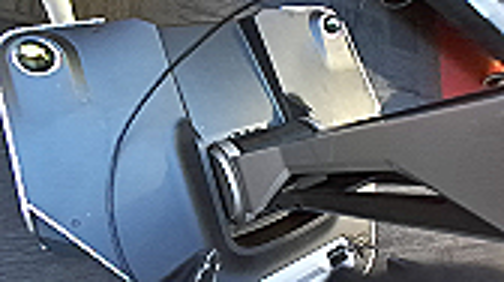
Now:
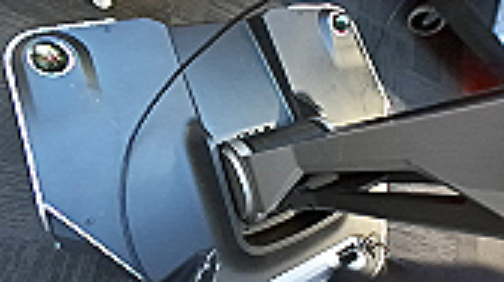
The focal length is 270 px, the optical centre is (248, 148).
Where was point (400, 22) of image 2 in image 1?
[372, 1]
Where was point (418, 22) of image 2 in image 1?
out of view
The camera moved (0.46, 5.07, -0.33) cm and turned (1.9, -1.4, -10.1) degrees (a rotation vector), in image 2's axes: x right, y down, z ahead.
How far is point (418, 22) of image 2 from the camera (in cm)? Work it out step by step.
In image 1: out of view, so can't triangulate
Estimated depth ~ 105.1 cm
